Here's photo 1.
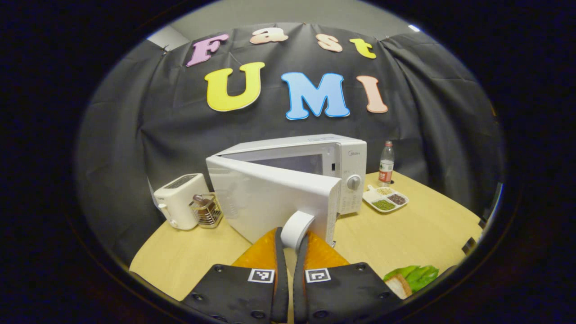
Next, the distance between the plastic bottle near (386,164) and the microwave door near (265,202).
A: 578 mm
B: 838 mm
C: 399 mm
A
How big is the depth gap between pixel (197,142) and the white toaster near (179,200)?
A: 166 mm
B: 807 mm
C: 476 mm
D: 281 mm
D
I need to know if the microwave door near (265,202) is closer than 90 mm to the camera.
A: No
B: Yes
A
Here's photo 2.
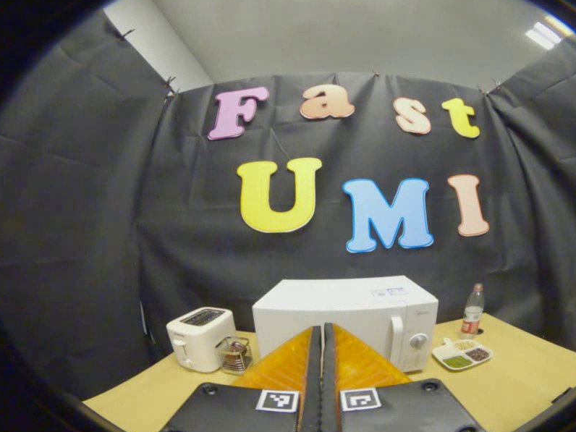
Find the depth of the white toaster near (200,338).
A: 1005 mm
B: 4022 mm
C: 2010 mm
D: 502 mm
D
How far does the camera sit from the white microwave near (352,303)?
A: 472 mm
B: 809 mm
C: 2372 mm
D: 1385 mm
A
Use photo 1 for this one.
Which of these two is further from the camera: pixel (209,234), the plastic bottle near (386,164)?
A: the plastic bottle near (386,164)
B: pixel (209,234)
A
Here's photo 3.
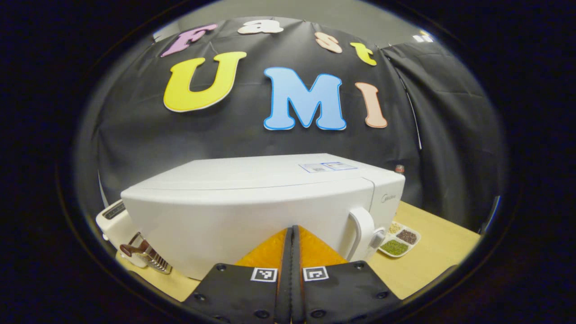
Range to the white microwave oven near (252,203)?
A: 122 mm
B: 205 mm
A
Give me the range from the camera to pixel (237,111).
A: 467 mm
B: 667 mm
A
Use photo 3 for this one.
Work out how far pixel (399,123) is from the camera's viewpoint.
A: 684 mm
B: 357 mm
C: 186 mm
A
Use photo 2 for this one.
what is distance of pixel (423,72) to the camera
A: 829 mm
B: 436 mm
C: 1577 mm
C
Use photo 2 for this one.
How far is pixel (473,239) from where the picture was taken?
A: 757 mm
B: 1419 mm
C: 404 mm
A
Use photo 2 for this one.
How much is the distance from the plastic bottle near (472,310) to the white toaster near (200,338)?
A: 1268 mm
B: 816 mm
B
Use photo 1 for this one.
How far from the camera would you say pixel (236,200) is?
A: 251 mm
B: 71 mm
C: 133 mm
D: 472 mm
A
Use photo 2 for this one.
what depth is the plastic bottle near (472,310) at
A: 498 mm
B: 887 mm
A
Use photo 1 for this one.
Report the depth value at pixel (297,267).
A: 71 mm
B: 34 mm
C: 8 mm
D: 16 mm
A
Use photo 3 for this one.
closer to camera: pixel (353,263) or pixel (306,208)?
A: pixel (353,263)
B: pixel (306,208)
A
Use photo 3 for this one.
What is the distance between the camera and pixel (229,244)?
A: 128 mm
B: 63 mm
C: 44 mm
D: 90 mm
A
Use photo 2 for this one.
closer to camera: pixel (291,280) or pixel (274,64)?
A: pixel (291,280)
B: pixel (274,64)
A
